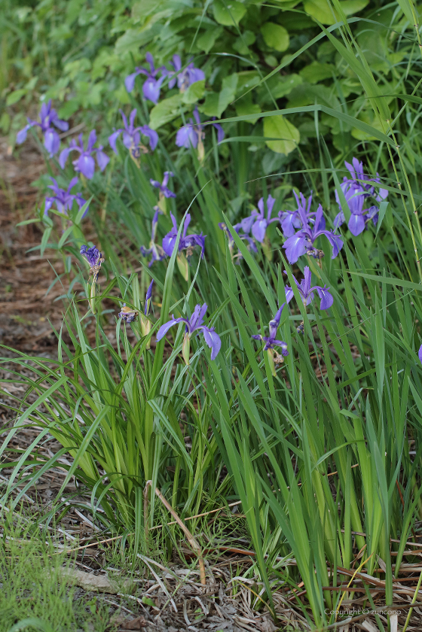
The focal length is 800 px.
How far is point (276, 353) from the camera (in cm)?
103.8
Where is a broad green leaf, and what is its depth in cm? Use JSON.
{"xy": [221, 97], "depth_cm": 162.4}
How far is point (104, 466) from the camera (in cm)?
108.1
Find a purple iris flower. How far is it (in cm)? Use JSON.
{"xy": [192, 328], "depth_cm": 106.5}
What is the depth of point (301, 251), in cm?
113.0
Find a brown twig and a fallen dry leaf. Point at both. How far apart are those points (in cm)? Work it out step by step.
Brown twig: pixel (181, 527), depth ≈ 102.7 cm
Fallen dry leaf: pixel (96, 581), depth ≈ 101.5 cm
Gap in the image plane ≈ 12.8 cm
Depth gap = 102.7 − 101.5 = 1.2 cm
Distance = √(gap in the image plane² + depth gap²) = √(12.8² + 1.2²) = 12.9 cm
